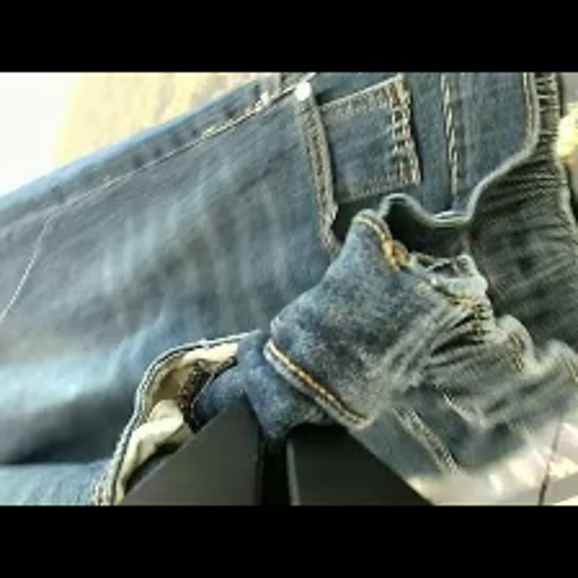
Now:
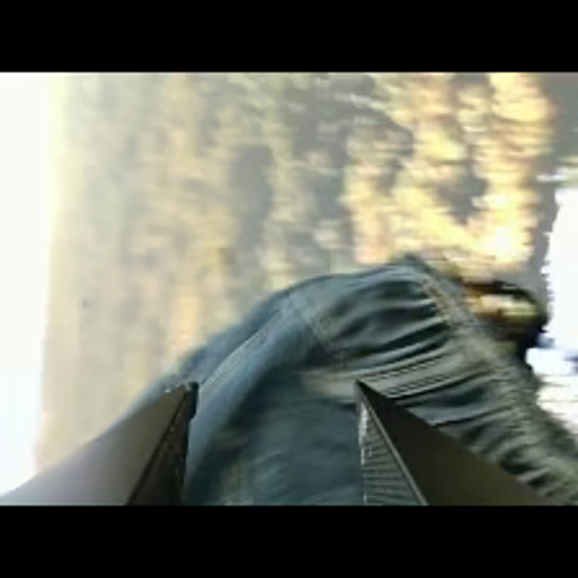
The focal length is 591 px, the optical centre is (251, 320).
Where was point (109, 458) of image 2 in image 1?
on the gripper
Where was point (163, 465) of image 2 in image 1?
on the gripper
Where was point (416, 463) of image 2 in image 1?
on the gripper
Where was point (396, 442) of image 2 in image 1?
on the gripper
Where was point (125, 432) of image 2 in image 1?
on the gripper
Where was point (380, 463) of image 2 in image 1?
on the gripper
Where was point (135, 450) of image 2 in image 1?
on the gripper
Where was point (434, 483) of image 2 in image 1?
on the gripper
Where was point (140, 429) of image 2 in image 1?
on the gripper
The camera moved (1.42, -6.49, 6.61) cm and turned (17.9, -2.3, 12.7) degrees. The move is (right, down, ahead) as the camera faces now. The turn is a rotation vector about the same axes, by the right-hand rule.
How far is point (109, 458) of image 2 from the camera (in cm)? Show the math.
Match in image 1: it moves with the camera, so can't triangulate
Depth by eye: about 11.6 cm
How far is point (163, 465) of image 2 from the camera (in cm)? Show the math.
Match in image 1: it moves with the camera, so can't triangulate
Depth by eye: about 13.3 cm
